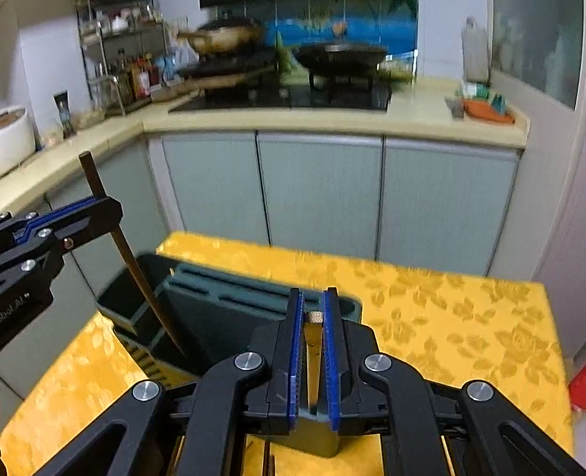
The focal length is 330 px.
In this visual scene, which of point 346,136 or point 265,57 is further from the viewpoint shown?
point 265,57

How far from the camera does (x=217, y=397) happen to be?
0.066 metres

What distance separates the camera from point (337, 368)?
0.257 feet

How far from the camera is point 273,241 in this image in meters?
1.145

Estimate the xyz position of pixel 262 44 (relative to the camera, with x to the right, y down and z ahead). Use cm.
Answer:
(-12.9, -75.9, 112.7)

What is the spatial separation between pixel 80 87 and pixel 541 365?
1632 mm

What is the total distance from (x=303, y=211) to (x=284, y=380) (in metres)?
0.960

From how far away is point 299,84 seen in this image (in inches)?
45.43

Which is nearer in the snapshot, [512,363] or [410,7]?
[512,363]

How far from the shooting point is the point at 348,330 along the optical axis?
9.8cm

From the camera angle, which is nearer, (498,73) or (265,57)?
(498,73)

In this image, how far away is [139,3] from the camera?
110.5cm

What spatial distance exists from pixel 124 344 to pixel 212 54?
1.069 m

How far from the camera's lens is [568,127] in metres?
0.442

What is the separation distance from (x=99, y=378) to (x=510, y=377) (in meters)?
0.513

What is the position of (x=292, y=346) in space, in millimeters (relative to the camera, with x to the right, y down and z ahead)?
(0, 30, 89)

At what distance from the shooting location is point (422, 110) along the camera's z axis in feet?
2.775
